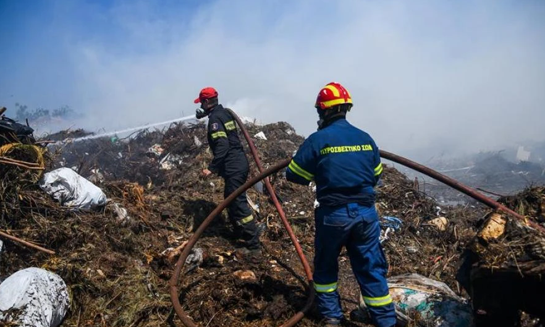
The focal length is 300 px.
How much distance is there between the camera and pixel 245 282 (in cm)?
367

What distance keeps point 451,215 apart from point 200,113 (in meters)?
5.32

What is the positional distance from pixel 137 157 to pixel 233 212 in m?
5.58

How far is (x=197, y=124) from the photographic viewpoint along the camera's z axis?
32.7 ft

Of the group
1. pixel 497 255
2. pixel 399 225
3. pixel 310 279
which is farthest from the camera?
pixel 399 225

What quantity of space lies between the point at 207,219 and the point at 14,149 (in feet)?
9.18

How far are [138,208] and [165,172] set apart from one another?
2.80m

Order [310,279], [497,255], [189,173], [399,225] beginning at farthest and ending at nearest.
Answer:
1. [189,173]
2. [399,225]
3. [310,279]
4. [497,255]

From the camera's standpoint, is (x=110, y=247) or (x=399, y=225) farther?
(x=399, y=225)

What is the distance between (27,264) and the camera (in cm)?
349

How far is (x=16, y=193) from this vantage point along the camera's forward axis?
376 cm

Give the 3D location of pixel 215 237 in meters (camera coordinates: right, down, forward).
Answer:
(-0.97, 1.27, 5.18)

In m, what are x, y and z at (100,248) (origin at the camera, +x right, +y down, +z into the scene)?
(-2.28, 1.12, 4.05)

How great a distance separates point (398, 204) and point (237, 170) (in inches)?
139

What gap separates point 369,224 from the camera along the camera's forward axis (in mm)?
2893

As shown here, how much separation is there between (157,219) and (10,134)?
244 cm

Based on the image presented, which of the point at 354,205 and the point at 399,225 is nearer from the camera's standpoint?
the point at 354,205

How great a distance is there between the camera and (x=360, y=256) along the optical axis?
2930mm

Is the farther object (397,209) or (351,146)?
(397,209)

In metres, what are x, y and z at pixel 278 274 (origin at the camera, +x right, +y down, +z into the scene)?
(0.08, 1.55, 4.25)

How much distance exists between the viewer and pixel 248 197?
654 cm

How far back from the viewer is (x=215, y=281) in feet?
12.6

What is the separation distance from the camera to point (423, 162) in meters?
18.6
